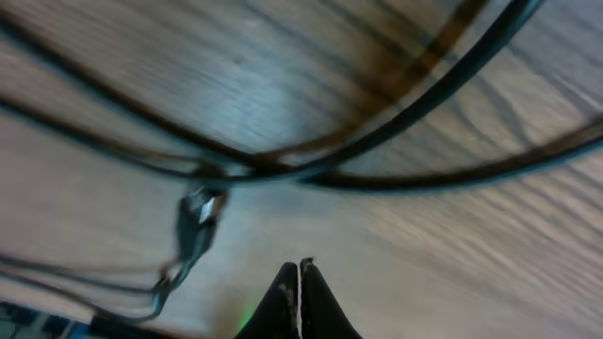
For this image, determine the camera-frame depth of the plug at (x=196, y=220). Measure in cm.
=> Around 13.6 centimeters
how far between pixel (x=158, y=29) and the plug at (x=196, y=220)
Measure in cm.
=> Around 8.5 centimeters
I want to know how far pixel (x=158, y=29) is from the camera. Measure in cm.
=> Around 7.3 centimeters
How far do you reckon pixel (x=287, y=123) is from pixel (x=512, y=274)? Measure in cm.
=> Around 11.3 centimeters
